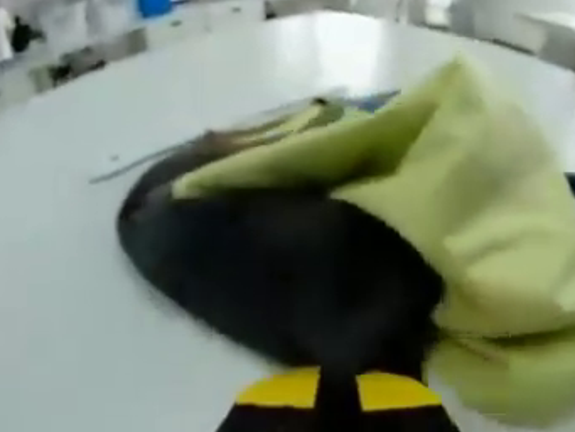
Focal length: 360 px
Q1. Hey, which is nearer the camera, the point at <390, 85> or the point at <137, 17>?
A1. point at <390, 85>

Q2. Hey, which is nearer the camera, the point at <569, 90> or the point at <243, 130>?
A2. point at <243, 130>

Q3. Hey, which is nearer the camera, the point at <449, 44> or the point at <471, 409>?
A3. point at <471, 409>

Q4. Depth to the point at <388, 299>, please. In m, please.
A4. 0.123

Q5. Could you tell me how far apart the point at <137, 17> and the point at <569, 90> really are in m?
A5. 2.217

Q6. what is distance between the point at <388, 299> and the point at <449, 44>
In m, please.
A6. 0.638

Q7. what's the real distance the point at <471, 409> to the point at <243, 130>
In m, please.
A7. 0.276

